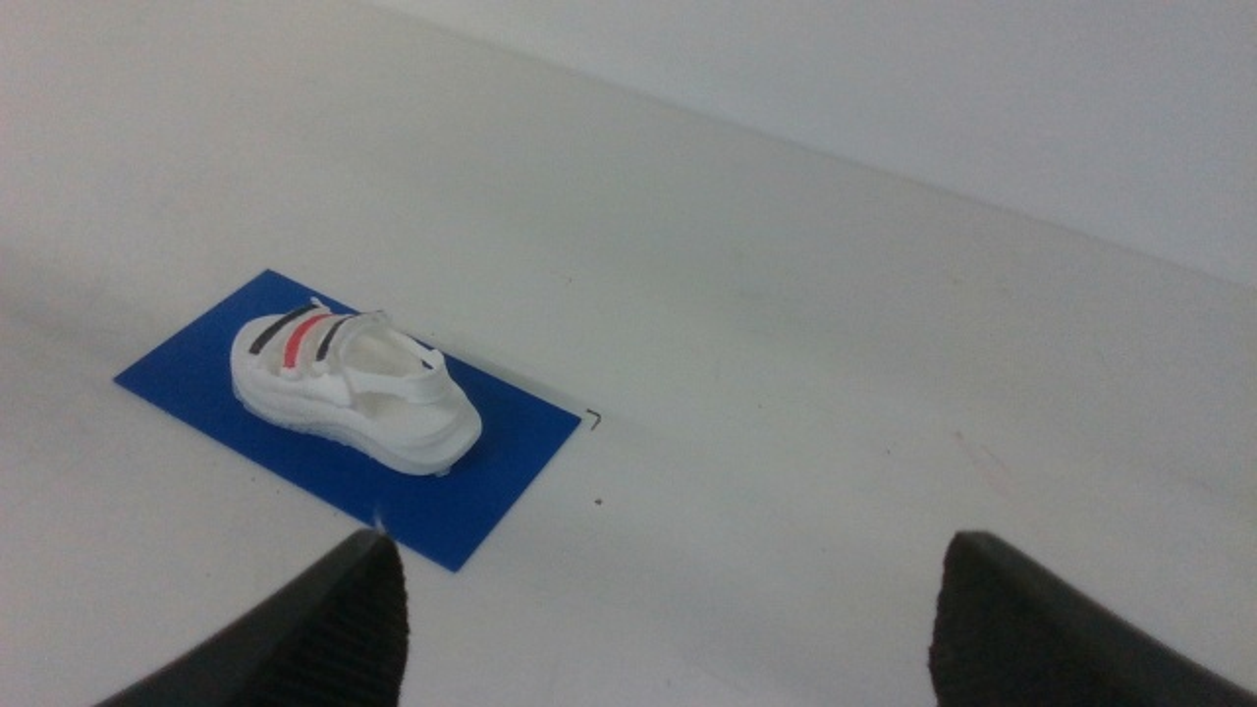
Does a 3.3 inches opening suffice to grasp the shoe located at (338, 380) across its width? Return JSON.
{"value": true}

What is the length of the shoe located at (338, 380) at its widest or tallest, whichever is longer in inches? A rough figure will do. Return JSON.
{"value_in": 5}

What's the depth to the shoe located at (338, 380) in inches? A rough figure will do. Return JSON.
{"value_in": 14}

